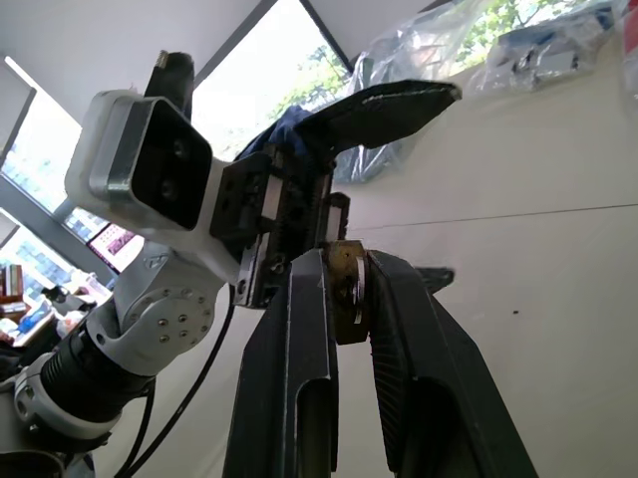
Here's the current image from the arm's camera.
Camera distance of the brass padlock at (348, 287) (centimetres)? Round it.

9

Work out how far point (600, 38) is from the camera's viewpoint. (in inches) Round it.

15

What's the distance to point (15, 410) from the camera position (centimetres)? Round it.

21

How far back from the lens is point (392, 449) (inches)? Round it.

3

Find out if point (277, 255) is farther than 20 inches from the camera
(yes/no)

no

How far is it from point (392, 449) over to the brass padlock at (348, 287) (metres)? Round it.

0.04

